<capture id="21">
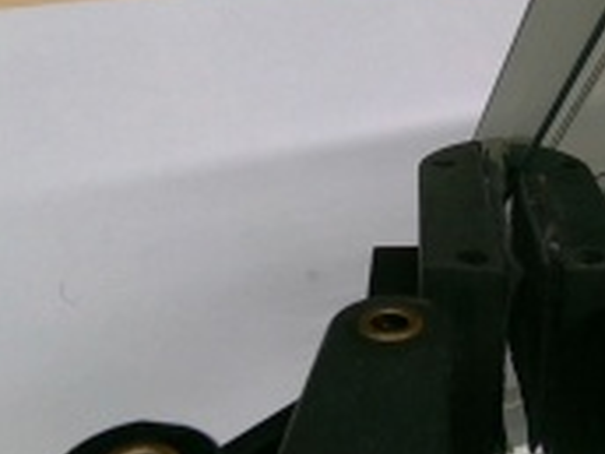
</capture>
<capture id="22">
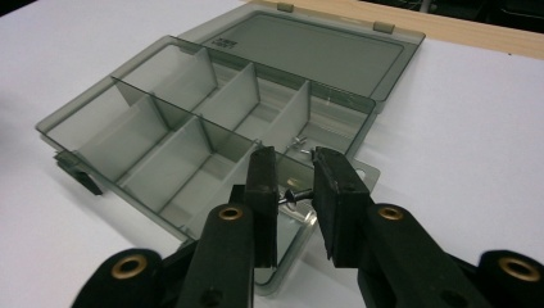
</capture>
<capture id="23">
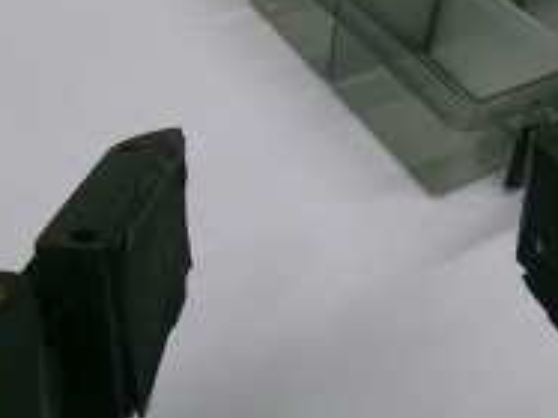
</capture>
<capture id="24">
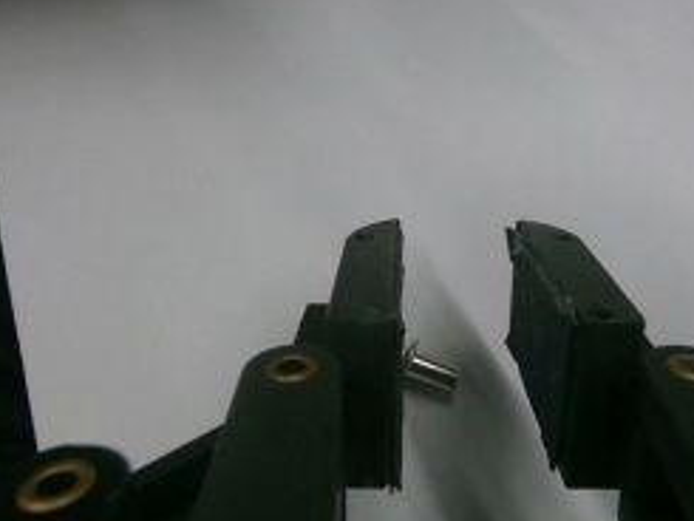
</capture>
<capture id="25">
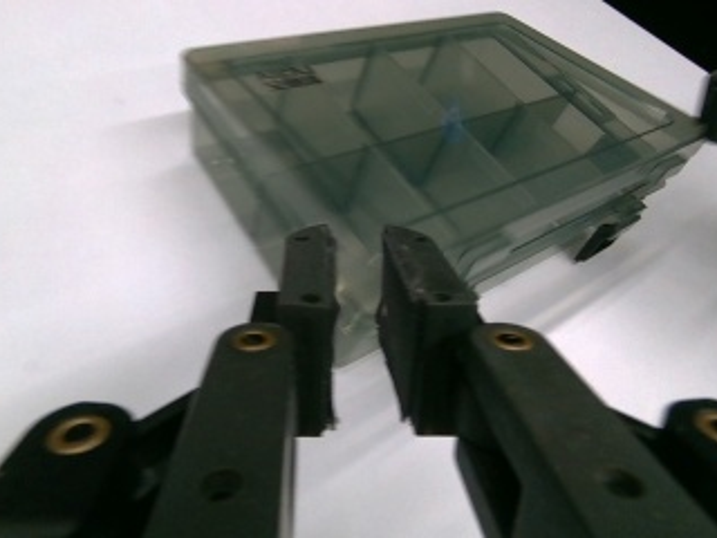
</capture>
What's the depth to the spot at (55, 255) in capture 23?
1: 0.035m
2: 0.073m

2

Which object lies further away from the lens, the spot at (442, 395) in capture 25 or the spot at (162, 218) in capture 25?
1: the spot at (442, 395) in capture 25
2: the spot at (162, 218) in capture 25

2

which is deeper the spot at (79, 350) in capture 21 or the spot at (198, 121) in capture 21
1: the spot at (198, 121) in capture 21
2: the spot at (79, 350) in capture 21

1

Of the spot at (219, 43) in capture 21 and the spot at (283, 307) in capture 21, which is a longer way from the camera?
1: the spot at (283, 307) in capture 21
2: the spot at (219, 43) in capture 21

2

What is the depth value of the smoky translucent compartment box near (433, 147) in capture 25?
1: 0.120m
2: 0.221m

2

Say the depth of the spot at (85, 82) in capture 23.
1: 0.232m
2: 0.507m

1

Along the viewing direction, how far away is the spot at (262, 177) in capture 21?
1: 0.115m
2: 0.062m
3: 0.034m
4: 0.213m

4

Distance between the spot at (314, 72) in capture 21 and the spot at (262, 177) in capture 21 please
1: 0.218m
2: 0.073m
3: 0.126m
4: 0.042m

4

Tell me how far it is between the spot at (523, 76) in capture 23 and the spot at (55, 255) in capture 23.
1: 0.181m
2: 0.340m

1

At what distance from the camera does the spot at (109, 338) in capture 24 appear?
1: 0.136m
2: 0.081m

1

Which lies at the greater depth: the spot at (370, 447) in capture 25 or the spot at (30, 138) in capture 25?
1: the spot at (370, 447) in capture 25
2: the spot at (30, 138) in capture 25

2

